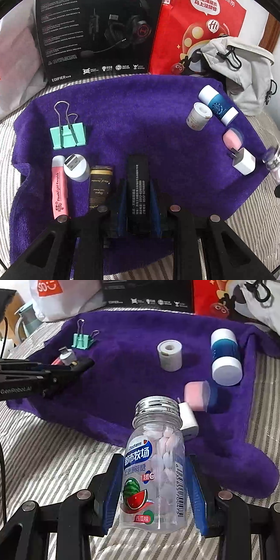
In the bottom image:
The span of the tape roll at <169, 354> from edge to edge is 2.9 cm.
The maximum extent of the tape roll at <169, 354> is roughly 4.1 cm.
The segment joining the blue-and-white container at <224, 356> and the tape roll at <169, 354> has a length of 6.5 cm.
